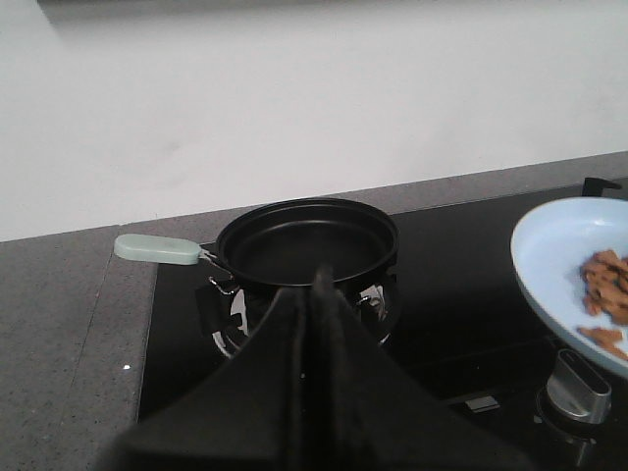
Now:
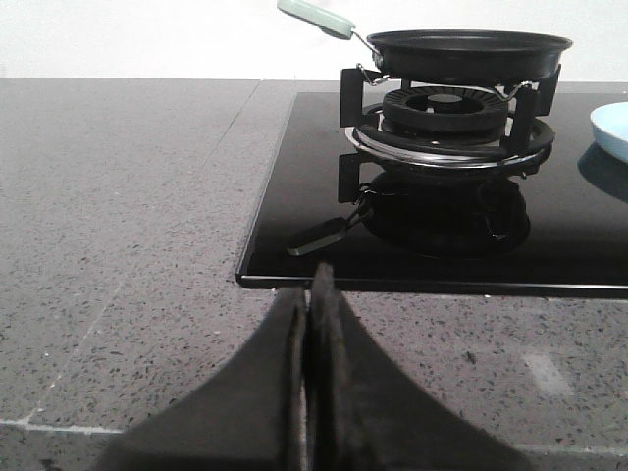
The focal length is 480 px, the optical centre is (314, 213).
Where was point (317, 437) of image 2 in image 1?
on the gripper
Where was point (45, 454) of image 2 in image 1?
out of view
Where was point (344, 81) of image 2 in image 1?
[199, 297]
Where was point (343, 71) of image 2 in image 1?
[197, 291]
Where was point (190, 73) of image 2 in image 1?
[38, 231]
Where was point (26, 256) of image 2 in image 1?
out of view
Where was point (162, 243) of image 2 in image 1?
out of view
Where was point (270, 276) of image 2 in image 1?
out of view
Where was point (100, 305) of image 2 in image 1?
out of view
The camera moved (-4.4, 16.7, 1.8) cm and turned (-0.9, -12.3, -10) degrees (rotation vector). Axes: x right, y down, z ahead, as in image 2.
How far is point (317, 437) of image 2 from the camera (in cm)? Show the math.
Match in image 1: it moves with the camera, so can't triangulate
Depth ≈ 8.8 cm
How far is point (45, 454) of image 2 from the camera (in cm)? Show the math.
Match in image 1: out of view, so can't triangulate
Depth ≈ 17.0 cm
